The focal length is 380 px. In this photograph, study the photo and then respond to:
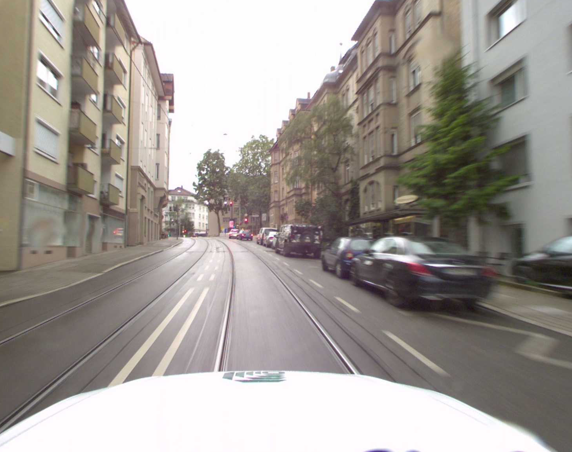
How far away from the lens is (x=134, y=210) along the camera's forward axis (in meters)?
30.2

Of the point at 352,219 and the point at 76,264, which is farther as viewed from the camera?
the point at 352,219

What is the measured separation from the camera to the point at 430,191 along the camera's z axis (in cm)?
1609

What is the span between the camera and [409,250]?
8029mm

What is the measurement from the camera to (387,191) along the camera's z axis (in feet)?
82.4

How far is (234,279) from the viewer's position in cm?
1127

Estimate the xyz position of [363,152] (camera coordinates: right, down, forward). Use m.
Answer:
(5.51, -5.37, 28.88)

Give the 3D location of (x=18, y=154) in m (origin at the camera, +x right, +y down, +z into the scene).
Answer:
(-9.78, -2.57, 12.92)

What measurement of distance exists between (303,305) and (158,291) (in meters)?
3.90

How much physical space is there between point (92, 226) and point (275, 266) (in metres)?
12.3

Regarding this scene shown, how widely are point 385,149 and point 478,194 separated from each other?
1041 centimetres

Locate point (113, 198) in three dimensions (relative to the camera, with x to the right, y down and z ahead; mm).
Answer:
(-10619, -1656, 22296)

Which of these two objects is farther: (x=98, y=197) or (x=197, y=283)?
(x=98, y=197)

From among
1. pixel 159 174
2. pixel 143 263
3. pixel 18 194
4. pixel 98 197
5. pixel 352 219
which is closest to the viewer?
pixel 18 194

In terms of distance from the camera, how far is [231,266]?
14885 millimetres

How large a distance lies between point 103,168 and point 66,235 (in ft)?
25.7

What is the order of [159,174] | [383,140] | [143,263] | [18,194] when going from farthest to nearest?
[159,174]
[383,140]
[143,263]
[18,194]

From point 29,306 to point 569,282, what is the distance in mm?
11748

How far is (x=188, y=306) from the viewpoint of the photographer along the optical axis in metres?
7.39

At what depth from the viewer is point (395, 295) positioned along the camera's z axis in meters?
8.00

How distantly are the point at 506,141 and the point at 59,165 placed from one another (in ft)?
61.5

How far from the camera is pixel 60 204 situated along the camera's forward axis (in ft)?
54.7

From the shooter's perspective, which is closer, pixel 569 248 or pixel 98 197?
pixel 569 248
